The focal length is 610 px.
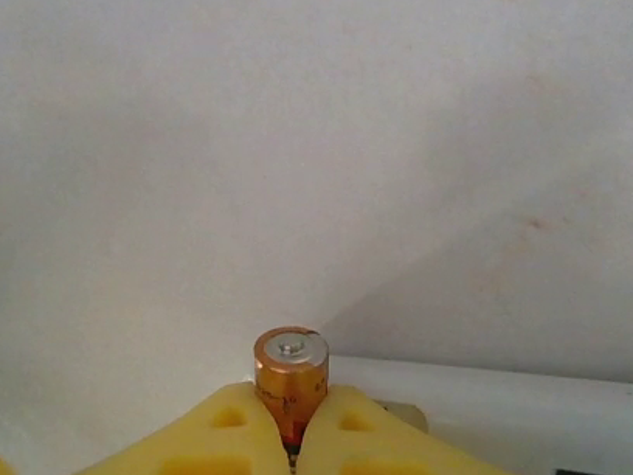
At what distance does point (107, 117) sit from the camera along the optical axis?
11.6 centimetres

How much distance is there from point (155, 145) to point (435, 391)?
66mm

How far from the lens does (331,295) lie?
0.355 ft

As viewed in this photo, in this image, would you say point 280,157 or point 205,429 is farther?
point 280,157

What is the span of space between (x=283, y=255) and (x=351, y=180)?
1.8cm

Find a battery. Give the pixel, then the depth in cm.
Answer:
(289, 374), 8.3 cm

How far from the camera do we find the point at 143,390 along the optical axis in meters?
0.122

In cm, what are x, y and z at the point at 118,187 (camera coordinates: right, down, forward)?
(-3.9, -1.0, 11.7)

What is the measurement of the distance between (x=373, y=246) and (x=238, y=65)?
40 mm

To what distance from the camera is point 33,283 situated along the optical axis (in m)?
0.127

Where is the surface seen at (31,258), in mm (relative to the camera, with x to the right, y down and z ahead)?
(-60, 4, 126)

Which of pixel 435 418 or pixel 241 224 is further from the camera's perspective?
pixel 241 224

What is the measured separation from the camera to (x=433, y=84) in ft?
0.322

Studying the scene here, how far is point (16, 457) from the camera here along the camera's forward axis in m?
0.134

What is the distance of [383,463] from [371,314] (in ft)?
0.121

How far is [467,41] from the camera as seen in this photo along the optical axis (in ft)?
0.314

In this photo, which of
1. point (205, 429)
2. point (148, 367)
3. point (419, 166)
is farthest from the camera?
point (148, 367)

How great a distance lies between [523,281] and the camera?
3.89 inches
